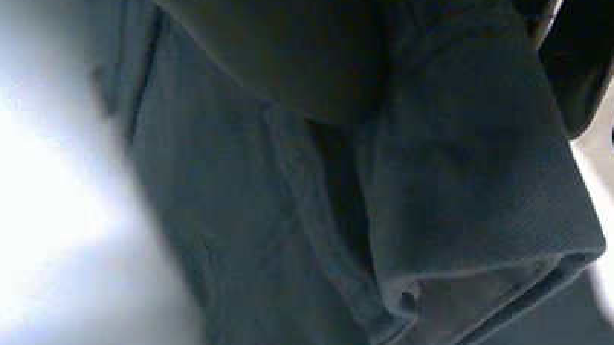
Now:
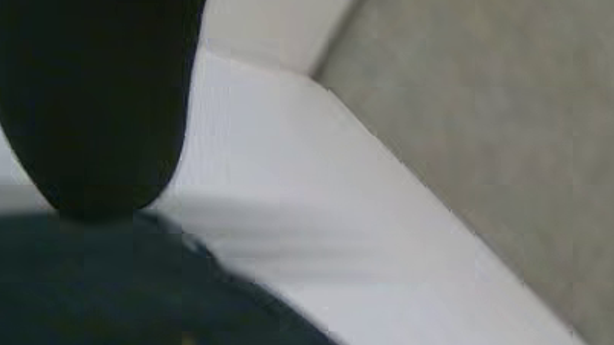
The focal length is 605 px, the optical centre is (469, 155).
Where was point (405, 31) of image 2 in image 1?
out of view
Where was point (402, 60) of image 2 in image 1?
out of view
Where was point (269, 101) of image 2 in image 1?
out of view
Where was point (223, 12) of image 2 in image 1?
out of view
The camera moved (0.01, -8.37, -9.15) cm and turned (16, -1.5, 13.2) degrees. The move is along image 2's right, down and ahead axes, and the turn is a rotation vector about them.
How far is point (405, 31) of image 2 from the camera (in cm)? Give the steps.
Match in image 1: out of view, so can't triangulate
Estimated depth ≈ 90.9 cm
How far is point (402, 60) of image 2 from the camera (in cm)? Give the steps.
Match in image 1: out of view, so can't triangulate
Estimated depth ≈ 90.6 cm
